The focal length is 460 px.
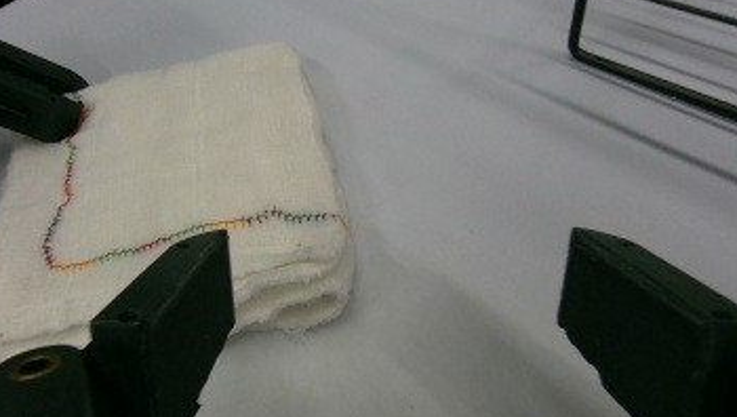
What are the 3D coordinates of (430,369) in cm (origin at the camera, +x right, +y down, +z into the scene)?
(1.8, 4.7, 13.1)

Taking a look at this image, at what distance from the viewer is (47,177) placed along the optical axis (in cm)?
18.7

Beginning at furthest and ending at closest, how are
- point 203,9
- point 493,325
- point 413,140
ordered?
point 203,9, point 413,140, point 493,325

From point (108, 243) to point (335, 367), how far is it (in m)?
0.09

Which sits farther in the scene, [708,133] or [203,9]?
[203,9]

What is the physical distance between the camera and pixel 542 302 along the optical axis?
0.14 meters

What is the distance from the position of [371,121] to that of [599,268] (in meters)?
0.13

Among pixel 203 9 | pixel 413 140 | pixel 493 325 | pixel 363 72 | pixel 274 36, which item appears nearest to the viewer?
pixel 493 325

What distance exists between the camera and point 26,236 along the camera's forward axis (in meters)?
0.17

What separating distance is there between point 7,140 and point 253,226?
0.567ft

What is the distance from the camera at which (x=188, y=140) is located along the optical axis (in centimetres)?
18.2

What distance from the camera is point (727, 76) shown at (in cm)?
17.5

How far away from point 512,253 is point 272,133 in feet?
0.32

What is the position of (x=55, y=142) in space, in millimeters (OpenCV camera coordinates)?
(-138, -29, 198)

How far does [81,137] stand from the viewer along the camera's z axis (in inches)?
7.79

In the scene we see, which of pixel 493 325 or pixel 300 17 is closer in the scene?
pixel 493 325

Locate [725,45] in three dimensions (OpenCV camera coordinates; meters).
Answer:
(0.140, -0.064, 0.184)

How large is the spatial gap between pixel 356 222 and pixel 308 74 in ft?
0.29

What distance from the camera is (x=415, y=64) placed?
0.21m

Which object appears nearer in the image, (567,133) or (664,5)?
(567,133)

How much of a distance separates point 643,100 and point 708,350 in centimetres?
14.1

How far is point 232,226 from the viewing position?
15.2cm

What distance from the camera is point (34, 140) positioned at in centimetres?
20.3
